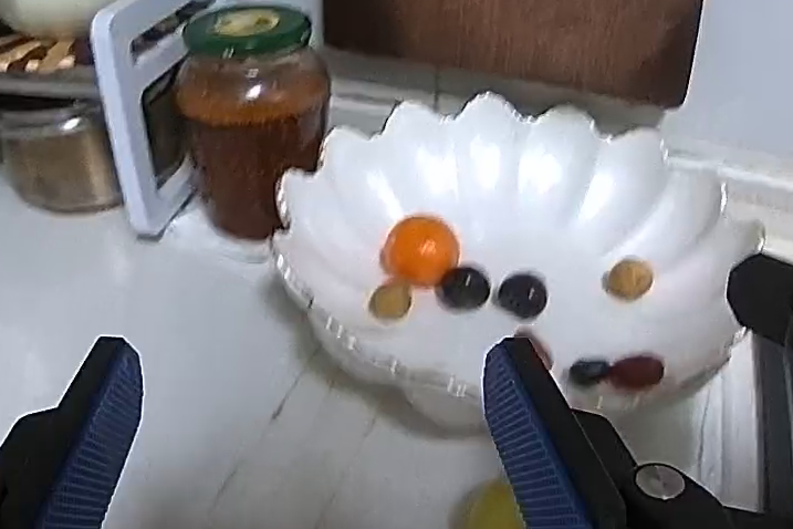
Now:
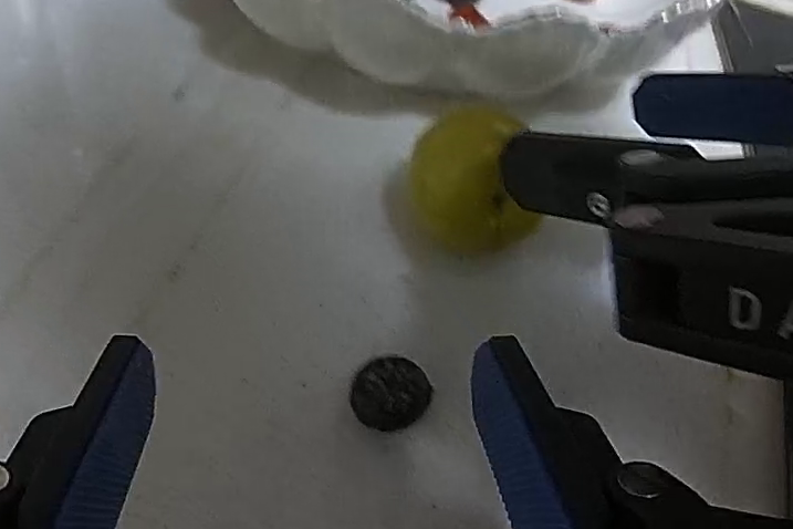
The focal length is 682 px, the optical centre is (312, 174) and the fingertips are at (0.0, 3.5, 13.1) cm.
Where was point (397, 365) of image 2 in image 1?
out of view
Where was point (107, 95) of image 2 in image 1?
[214, 406]
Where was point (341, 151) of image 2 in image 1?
[417, 476]
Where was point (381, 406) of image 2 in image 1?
out of view
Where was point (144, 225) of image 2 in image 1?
out of view
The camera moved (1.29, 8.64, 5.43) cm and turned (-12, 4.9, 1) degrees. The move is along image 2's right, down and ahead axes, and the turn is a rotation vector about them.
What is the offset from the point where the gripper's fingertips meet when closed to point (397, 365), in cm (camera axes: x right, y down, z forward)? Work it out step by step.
In image 1: out of view, so can't triangulate
Depth ~ 18.2 cm
Right of the camera ~ 2.3 cm
Down from the camera ~ 5.3 cm
Offset = (right, down, depth) - fingertips = (2.3, 5.3, 18.2) - (0.0, 3.5, 13.1) = (2.3, 1.8, 5.1) cm
Between the fingers? no
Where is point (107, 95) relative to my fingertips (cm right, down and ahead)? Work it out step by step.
In image 1: (214, 406)
Lens distortion: too large to triangulate
Depth ~ 30.1 cm
Right of the camera ~ -9.4 cm
Down from the camera ~ -3.6 cm
Offset = (right, down, depth) - fingertips = (-9.4, -3.6, 30.1) - (0.0, 3.5, 13.1) = (-9.4, -7.1, 17.0) cm
Between the fingers? no
